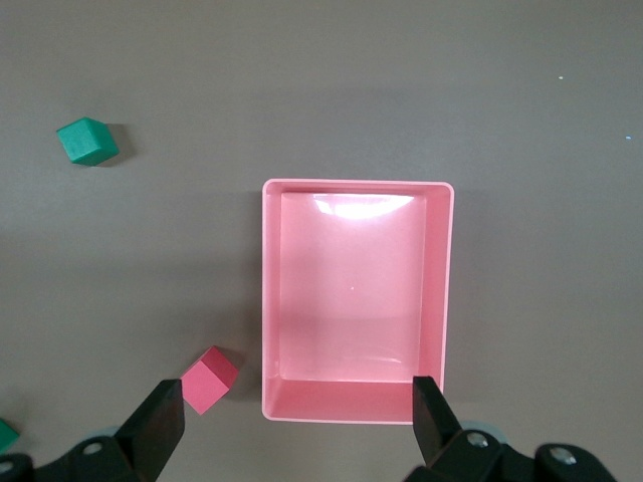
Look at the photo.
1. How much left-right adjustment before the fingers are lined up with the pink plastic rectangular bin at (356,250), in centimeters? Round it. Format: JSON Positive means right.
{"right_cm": 6}
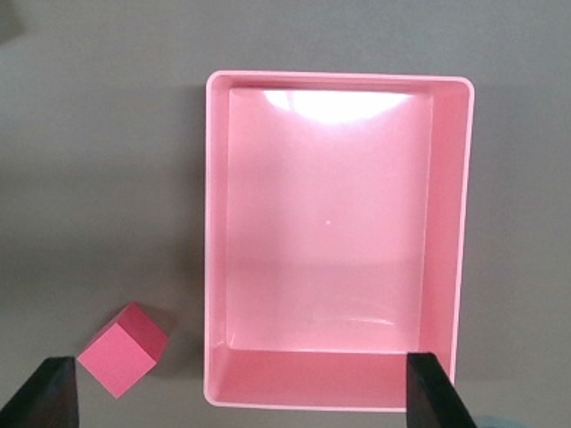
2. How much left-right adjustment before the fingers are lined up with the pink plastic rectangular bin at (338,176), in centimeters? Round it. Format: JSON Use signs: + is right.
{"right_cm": 8}
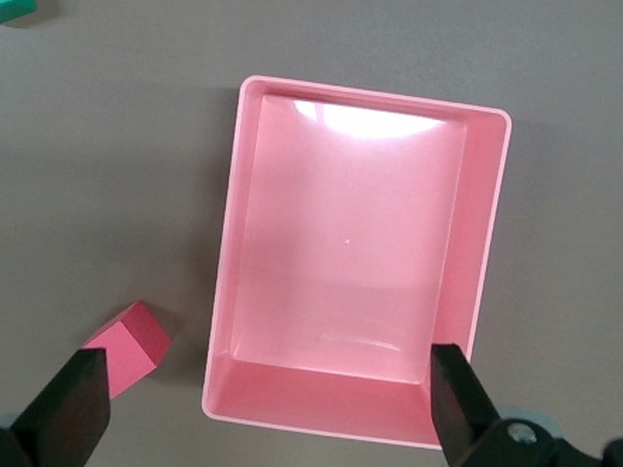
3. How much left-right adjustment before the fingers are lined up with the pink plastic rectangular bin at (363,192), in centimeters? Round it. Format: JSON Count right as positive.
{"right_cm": 8}
